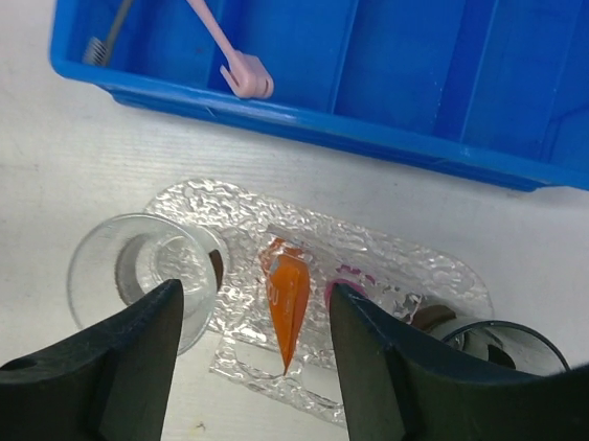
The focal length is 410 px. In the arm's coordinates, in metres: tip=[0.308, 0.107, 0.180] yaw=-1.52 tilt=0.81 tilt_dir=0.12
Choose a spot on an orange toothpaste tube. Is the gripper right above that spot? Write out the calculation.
Orange toothpaste tube: pixel (288, 294)
Spot straight below the gripper: (273, 250)
Error right in the image: about 0.012 m
Error up in the image: about -0.011 m
Image right, in the arm's axes = (cos(yaw), sin(yaw)) = (cos(-1.52), sin(-1.52)) = (0.051, -0.999)
Image up, in the arm's axes = (-sin(yaw), cos(yaw)) = (0.999, 0.051)
Move = error right * image right + error up * image up = 0.012 * (0.051, -0.999) + (-0.011) * (0.999, 0.051) = (-0.010, -0.013) m
Goal = tip + move = (0.308, 0.107) + (-0.010, -0.013) = (0.298, 0.094) m
Distance to move = sqrt((-0.010)^2 + (-0.013)^2) = 0.016 m
Lined up (within 0.02 m)? 0.016 < 0.02, so yes
